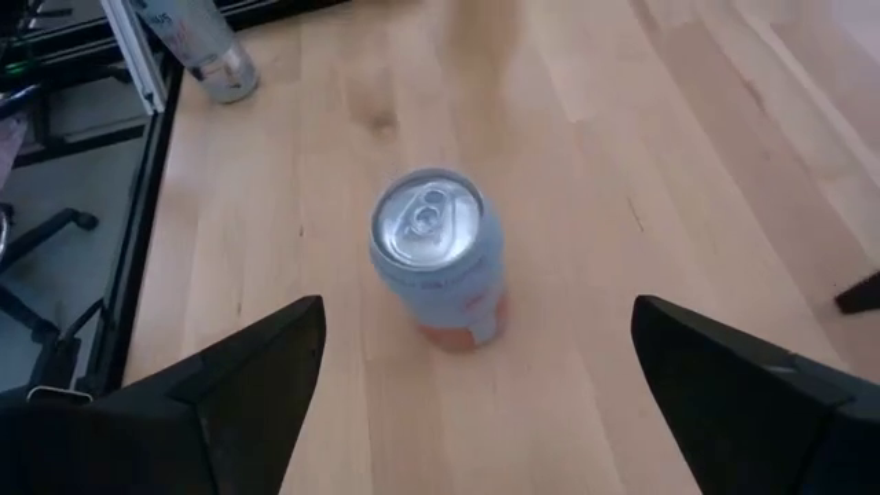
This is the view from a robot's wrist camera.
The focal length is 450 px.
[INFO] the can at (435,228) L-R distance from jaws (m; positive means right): -0.013
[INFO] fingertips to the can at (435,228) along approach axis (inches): 3.8
